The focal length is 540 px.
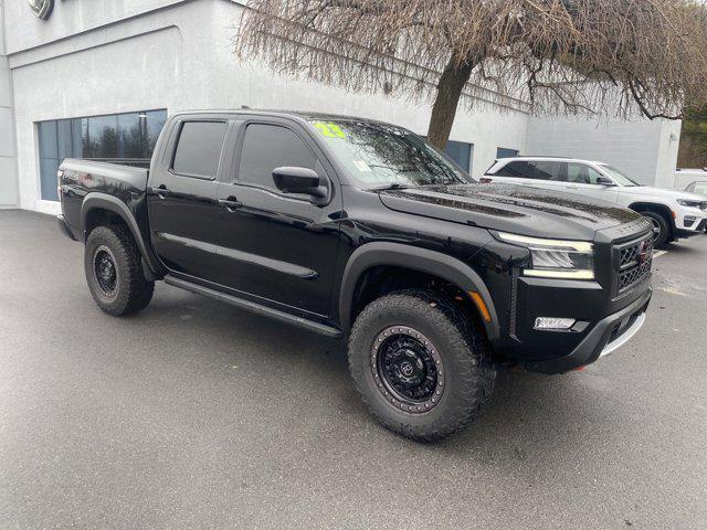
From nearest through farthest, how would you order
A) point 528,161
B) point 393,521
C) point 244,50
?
point 393,521, point 244,50, point 528,161

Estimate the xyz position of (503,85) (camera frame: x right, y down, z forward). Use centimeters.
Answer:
(249, -299, 898)

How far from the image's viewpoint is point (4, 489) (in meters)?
2.61

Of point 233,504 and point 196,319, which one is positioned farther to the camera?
point 196,319

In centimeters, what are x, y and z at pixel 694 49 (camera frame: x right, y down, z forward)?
(468, -297, 741)

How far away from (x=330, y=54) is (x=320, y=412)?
20.0 ft

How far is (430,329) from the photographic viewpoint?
9.73ft

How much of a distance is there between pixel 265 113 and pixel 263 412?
2.12m

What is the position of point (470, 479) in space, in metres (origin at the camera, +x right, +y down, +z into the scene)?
(0.61, 1.12, 2.80)

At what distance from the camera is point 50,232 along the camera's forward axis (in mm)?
11312

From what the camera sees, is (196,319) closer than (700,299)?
Yes

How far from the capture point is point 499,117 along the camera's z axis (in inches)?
722

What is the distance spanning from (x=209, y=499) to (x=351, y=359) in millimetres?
1150

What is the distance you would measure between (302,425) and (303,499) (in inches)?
28.0

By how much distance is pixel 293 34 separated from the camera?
781 centimetres

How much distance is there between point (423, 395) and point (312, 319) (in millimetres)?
940

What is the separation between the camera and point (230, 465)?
2.85 m

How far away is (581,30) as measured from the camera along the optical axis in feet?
23.0

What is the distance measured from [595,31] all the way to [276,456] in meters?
6.56

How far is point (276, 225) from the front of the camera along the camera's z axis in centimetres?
365

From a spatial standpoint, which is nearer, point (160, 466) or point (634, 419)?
point (160, 466)

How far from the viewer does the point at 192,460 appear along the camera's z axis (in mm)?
2879

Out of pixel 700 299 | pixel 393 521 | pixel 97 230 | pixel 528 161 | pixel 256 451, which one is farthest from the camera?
pixel 528 161
